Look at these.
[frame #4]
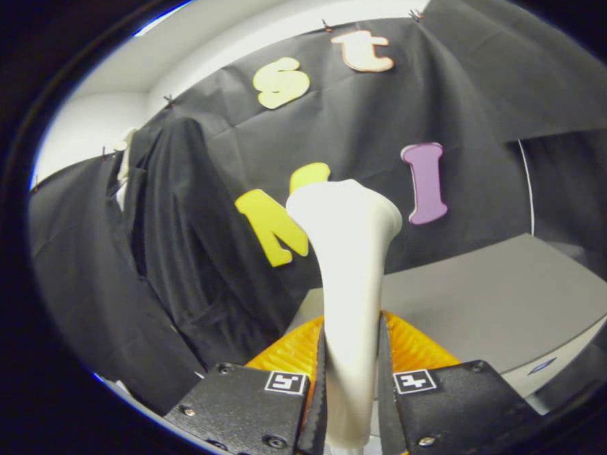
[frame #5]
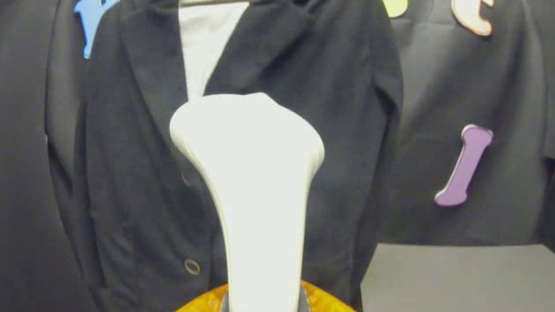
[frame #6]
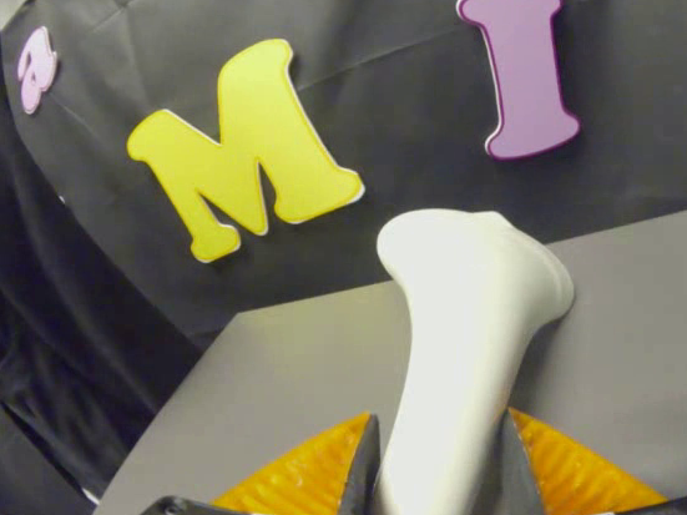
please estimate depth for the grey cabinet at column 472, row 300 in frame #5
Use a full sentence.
In camera coordinates, the grey cabinet at column 472, row 300 in frame #5 has a depth of 306 millimetres.
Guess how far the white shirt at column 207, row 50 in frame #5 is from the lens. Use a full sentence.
From the lens, the white shirt at column 207, row 50 in frame #5 is about 294 millimetres away.
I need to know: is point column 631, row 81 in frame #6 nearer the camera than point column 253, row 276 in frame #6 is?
Yes.
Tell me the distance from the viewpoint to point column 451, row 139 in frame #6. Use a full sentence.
The camera is separated from point column 451, row 139 in frame #6 by 551 millimetres.
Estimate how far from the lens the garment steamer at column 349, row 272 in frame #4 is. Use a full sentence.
The z-distance from the camera to the garment steamer at column 349, row 272 in frame #4 is 123 millimetres.
